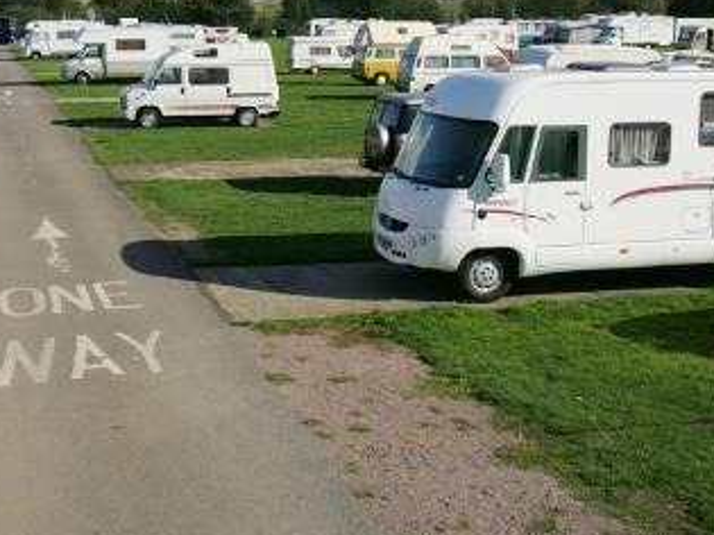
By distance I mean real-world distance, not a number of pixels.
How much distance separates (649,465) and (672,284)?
6786 mm

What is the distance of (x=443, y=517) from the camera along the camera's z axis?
28.2 feet

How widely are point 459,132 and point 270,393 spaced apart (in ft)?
16.4

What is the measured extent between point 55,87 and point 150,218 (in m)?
30.8

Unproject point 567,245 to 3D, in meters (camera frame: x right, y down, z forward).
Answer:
(2.63, -0.28, 14.79)

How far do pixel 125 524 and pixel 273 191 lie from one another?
1512 centimetres

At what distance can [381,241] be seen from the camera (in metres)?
15.2

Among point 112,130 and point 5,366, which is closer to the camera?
point 5,366

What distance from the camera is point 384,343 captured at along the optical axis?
1298 cm

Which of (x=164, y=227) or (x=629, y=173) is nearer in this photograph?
(x=629, y=173)

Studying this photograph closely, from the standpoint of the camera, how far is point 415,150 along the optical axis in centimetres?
1521

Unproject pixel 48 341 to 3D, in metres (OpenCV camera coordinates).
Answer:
(-3.50, 0.84, 12.92)

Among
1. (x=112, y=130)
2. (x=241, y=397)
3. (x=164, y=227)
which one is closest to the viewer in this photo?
(x=241, y=397)

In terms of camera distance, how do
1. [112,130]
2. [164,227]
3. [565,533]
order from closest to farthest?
[565,533], [164,227], [112,130]

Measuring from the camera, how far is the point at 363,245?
18.0 m

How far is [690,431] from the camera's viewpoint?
10.2 meters

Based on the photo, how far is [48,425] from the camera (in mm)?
10338

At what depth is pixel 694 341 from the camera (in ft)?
43.0

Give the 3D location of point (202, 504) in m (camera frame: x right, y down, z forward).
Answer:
(-1.17, 1.80, 8.74)

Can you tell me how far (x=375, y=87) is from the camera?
5012 centimetres

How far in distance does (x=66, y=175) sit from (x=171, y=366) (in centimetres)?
1390

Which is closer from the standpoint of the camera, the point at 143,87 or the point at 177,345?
the point at 177,345

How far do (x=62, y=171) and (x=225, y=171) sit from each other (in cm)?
370
